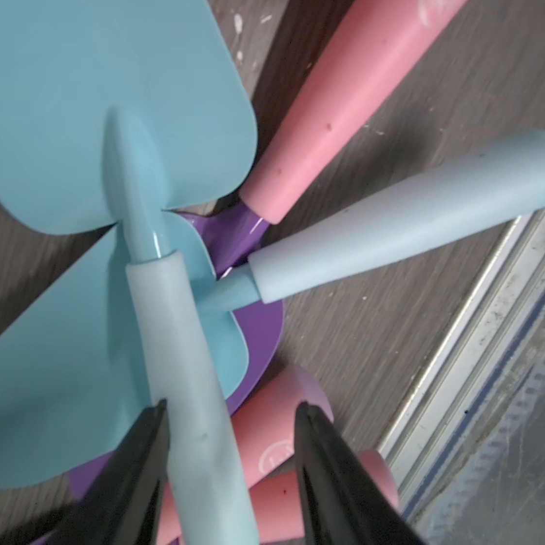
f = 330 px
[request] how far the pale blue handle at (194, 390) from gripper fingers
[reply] 0.7 in, roughly.
